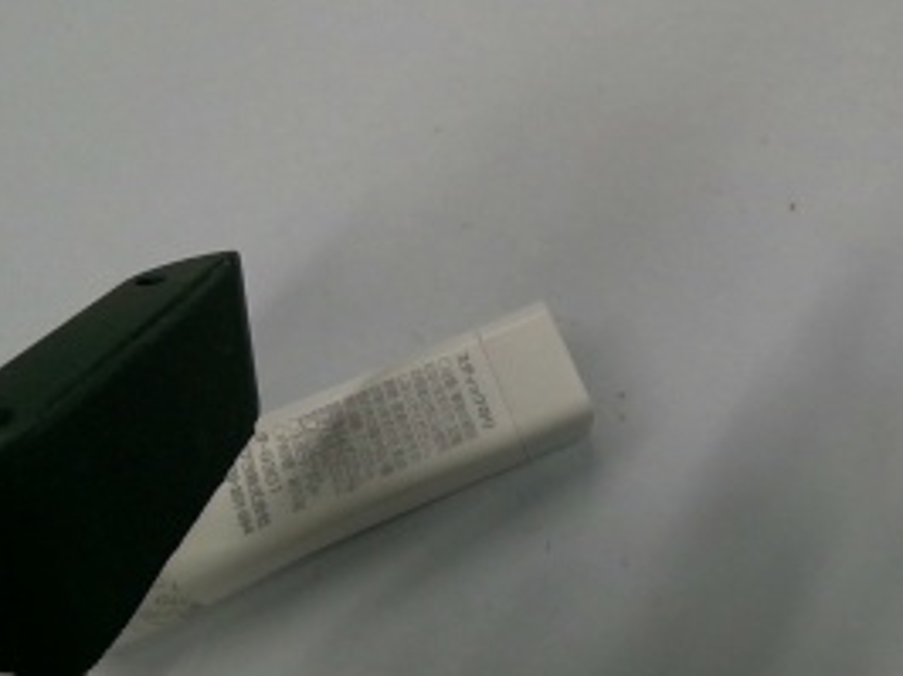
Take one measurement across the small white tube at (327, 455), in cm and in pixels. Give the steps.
Real size: about 2.1 cm
Endpoints: (302, 401), (360, 528)
Size in the image = sqrt((360 - 302)^2 + (528 - 401)^2) = 140 px
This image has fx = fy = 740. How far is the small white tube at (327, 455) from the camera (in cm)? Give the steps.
Distance from the camera = focal length * real size / size in the image = 740 * 2.1 / 140 = 11.1 cm
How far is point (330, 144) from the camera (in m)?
0.151
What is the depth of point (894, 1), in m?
0.157
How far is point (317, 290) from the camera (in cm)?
14.0
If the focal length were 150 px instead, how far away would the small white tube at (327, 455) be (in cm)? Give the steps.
Distance from the camera = focal length * real size / size in the image = 150 * 2.1 / 140 = 2.2 cm
